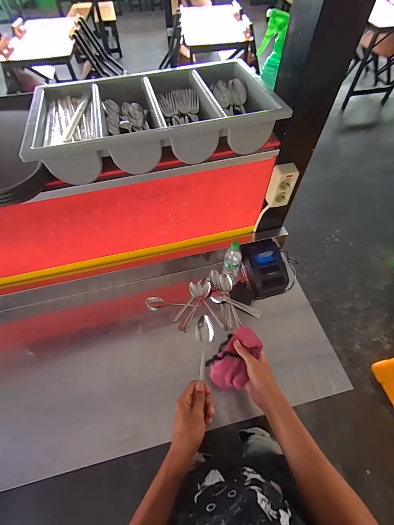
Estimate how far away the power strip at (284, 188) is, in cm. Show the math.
Edges: (288, 163), (274, 207)
Real span across the line of sight ≈ 12.6 cm
Span in the image = √((288 − 274)² + (207 − 163)²) = 46 px
Focal length ≈ 240 px
Distance = focal length × real span ÷ span in the image = 240 × 12.6 ÷ 46 = 65.7 cm
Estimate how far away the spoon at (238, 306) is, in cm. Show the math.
Edges: (211, 296), (260, 314)
Real span across the line of sight ≈ 17.3 cm
Span in the image = √((260 − 211)² + (314 − 296)²) = 52 px
Distance = focal length × real span ÷ span in the image = 240 × 17.3 ÷ 52 = 79.8 cm
